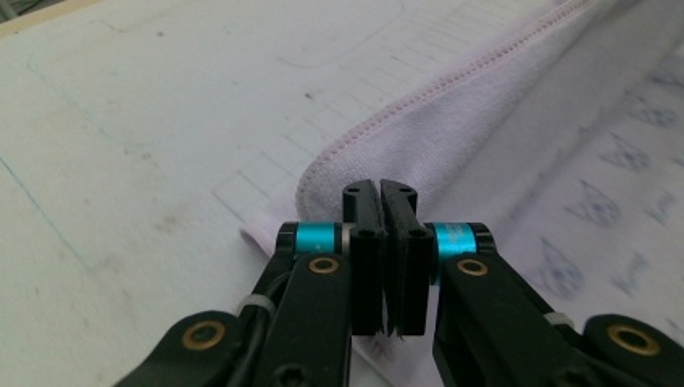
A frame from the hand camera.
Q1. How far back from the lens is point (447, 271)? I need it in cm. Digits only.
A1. 7.1

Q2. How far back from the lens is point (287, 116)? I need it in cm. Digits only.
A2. 24.1

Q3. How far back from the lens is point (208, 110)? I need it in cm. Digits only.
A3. 24.5

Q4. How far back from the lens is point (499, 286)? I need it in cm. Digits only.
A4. 6.5

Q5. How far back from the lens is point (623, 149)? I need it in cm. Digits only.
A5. 22.7

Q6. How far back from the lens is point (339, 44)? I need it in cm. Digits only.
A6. 29.2

